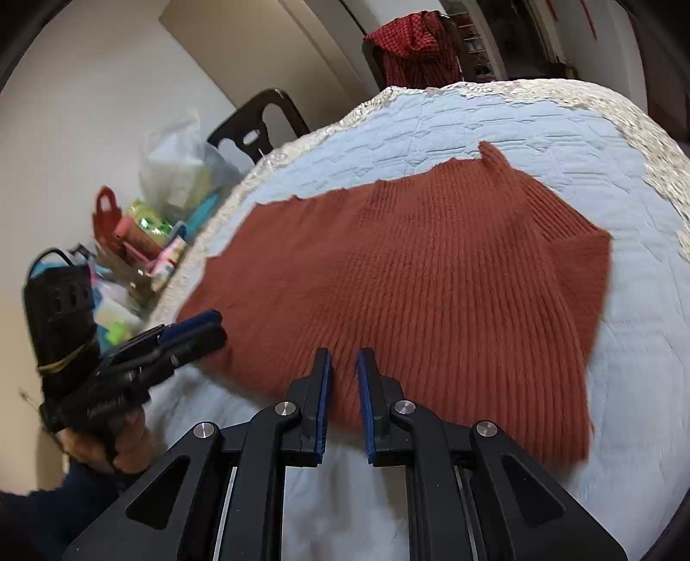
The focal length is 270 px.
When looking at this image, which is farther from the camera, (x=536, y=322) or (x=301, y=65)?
(x=301, y=65)

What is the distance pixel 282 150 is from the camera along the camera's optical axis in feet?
1.871

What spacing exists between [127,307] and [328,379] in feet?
2.136

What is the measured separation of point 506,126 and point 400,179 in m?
0.142

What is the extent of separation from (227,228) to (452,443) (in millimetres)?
435

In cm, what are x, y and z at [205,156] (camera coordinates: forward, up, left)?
(70.9, 43.6, 45.1)

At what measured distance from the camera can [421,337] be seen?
4.46 inches

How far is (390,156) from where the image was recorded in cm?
26.1

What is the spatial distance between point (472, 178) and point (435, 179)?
29 millimetres

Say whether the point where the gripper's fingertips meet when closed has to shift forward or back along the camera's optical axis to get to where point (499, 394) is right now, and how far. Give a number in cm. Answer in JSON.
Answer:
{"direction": "back", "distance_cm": 4.8}

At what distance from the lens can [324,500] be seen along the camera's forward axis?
10.3 centimetres

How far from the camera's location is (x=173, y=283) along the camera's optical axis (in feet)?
1.459

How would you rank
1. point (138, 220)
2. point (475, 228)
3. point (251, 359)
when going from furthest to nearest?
1. point (138, 220)
2. point (251, 359)
3. point (475, 228)

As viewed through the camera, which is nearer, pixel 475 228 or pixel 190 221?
pixel 475 228

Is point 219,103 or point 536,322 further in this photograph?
point 219,103

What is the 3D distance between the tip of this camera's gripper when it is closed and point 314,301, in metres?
0.045

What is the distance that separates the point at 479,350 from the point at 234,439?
0.311 ft

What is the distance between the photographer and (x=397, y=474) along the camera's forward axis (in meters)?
0.098

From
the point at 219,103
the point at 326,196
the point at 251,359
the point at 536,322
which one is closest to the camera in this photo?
the point at 536,322

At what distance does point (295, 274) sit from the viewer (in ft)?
0.613

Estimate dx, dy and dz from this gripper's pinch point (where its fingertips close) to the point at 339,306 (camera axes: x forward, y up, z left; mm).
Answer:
(17, 27, 3)

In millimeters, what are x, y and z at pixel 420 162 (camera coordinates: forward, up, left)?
(226, 122, -75)

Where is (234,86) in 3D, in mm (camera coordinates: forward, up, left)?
(901, 952, 510)

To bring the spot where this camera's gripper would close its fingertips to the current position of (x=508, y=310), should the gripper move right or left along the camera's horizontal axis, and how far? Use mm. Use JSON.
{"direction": "right", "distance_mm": 69}

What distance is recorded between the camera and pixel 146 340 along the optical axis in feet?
0.588

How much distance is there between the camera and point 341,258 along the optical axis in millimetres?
172

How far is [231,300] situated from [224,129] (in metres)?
0.824
